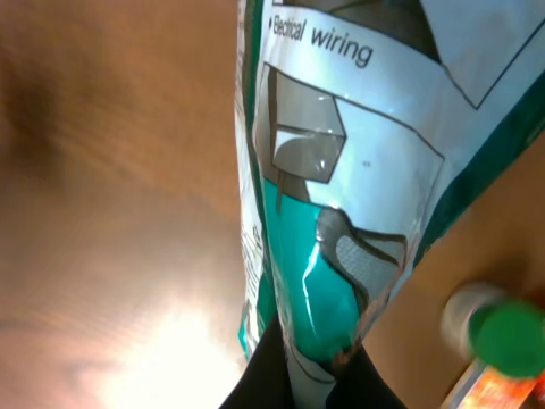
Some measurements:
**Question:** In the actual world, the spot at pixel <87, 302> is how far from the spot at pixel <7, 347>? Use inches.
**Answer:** The distance is about 4.0 in.

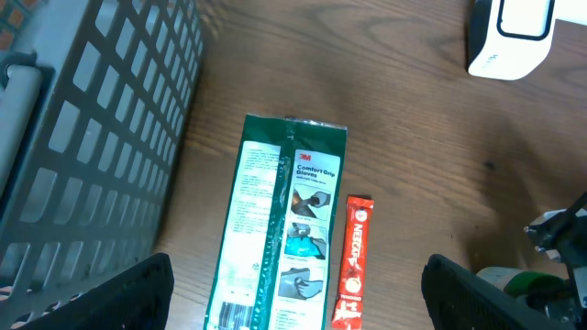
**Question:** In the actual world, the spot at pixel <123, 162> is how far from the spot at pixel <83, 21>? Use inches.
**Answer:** The distance is about 4.0 in.

